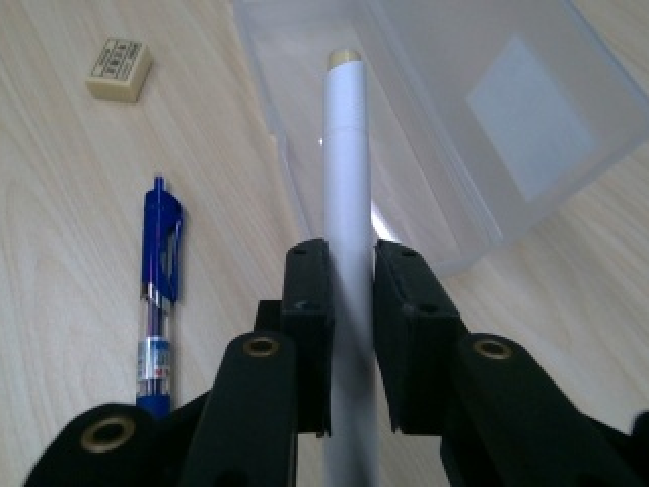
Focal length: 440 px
(1) i need the depth for the white pen at (347, 203)
Solution: approx. 3.7 in
(2) Could you estimate how far the spot at pixel (179, 55) is from the camera?
Solution: approx. 9.4 in
(3) I'm trying to tell which is farther from the camera, the spot at pixel (384, 433) or the spot at pixel (272, 212).
Solution: the spot at pixel (272, 212)
(4) Which one is more distant from the lens: the spot at pixel (23, 425) or the spot at pixel (408, 163)?
Solution: the spot at pixel (408, 163)
